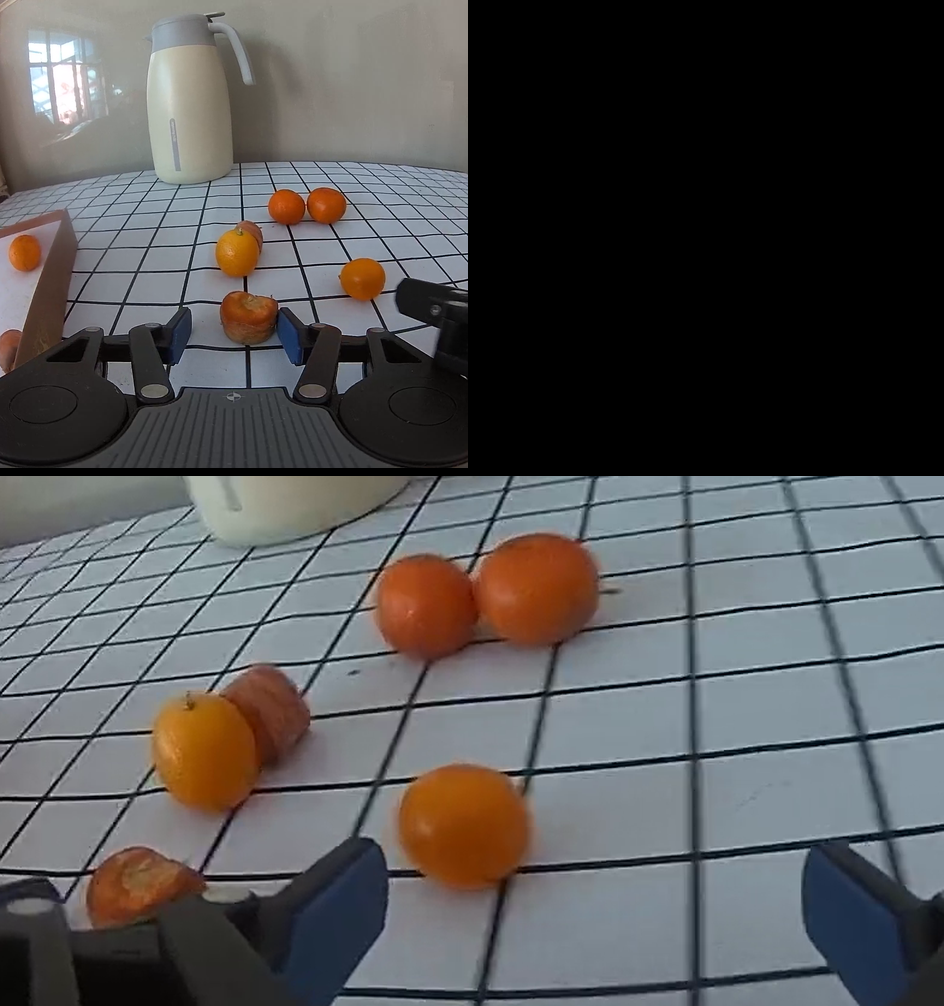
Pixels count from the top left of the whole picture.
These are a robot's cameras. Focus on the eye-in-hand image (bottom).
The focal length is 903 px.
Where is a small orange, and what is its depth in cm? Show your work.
Position in the image: (463, 826)
Opposite edges: (463, 764), (463, 891)
Size in the image = 891 − 764 = 127 px
Actual size ≈ 3.1 cm
Depth = focal length × actual size ÷ size in the image = 903 × 3.1 ÷ 127 = 22.0 cm
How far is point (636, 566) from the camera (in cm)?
36.4
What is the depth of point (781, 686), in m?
0.274
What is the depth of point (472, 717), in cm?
29.0
